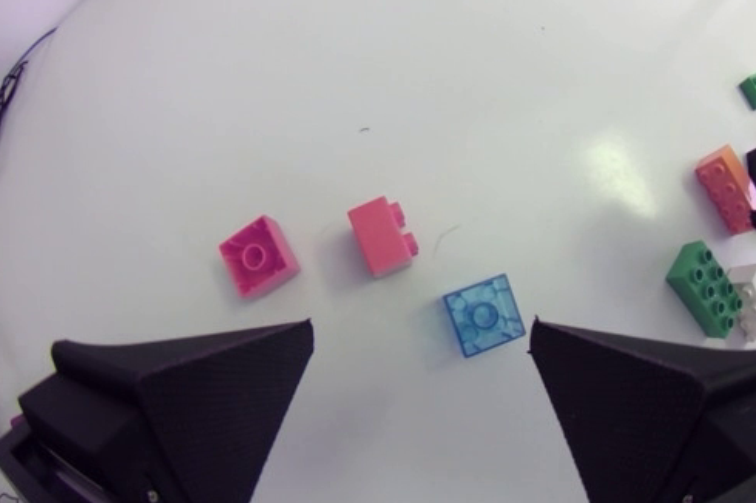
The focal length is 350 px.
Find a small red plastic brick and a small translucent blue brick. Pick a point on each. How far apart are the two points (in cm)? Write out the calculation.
Small red plastic brick: at (258, 256), depth ≈ 16.8 cm
Small translucent blue brick: at (482, 304), depth ≈ 15.9 cm
Offset in the image plane ≈ 11.4 cm
Depth offset = 16.8 − 15.9 = 0.9 cm
Total distance = √(offset in the image plane² + depth offset²) = √(11.4² + 0.9²) = 11.4 cm
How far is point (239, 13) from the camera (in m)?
0.216
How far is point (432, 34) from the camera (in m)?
0.209
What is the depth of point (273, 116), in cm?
19.8
